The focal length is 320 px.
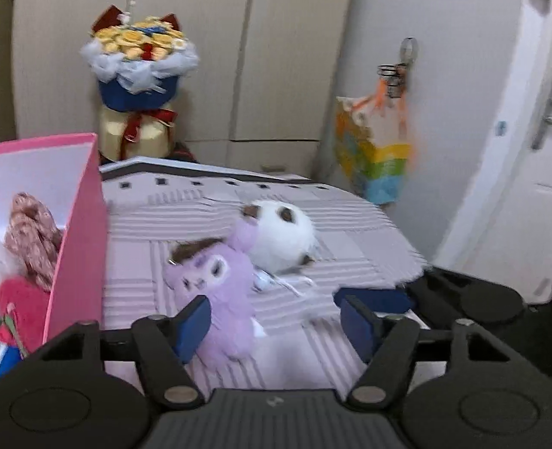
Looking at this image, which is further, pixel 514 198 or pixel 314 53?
pixel 314 53

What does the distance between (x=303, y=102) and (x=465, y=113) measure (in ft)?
1.973

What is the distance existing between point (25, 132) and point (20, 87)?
0.143m

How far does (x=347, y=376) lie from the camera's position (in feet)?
0.796

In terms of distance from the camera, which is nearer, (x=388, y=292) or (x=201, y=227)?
(x=388, y=292)

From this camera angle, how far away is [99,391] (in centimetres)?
5.5

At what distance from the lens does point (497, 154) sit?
568 millimetres

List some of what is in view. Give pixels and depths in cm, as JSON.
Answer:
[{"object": "open pink box", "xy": [77, 228], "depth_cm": 18.4}, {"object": "flower bouquet", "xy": [141, 65], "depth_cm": 55.1}, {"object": "purple plush toy", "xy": [222, 288], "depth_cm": 23.7}, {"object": "white round plush", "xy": [283, 233], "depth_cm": 28.8}, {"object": "colourful bag", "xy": [373, 155], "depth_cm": 72.1}]

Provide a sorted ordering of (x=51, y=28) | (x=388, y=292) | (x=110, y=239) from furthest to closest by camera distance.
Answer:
1. (x=51, y=28)
2. (x=110, y=239)
3. (x=388, y=292)

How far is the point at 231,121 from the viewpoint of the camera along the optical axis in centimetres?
100.6

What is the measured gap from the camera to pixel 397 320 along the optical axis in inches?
4.00

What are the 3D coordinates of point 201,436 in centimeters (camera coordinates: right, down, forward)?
(-1.3, 3.6, 4.5)

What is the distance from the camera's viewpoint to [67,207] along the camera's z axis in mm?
298

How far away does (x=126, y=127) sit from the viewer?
673 mm

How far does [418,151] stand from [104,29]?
81.7cm

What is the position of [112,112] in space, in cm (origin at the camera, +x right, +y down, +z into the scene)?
(-39.0, -26.9, 66.3)

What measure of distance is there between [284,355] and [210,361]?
0.210 ft

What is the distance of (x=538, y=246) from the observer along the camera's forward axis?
84.2 cm
